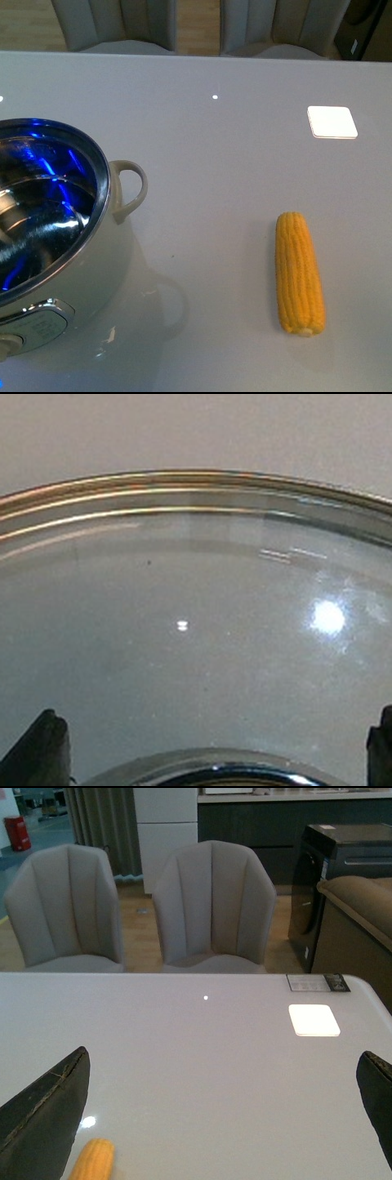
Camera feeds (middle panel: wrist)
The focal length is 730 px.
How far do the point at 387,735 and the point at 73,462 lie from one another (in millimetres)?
135

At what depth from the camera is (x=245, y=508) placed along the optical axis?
0.187 meters

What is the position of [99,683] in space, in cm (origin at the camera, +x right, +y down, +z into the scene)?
(-2.4, 2.3, 17.8)

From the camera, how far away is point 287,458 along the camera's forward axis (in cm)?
20.6

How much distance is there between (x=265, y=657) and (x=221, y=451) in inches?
2.51

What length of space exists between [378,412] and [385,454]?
19mm

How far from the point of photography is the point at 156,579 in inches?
7.32

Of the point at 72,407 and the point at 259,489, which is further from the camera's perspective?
the point at 72,407

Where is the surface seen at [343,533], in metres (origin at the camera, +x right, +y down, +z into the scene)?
(0.037, -0.014, 0.186)

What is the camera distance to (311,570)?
0.606 ft

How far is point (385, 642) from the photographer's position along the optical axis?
17.7 cm

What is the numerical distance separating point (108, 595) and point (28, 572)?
21 millimetres

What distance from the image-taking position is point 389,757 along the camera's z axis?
0.090 meters

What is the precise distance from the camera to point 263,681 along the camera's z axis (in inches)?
6.90

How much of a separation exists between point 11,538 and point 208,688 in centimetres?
6.1

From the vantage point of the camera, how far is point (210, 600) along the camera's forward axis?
0.604 feet

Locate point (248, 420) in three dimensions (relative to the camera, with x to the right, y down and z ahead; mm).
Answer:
(15, -50, 216)

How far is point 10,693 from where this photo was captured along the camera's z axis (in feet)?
0.574

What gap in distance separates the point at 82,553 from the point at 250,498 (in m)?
0.045

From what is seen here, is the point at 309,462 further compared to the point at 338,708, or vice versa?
the point at 309,462
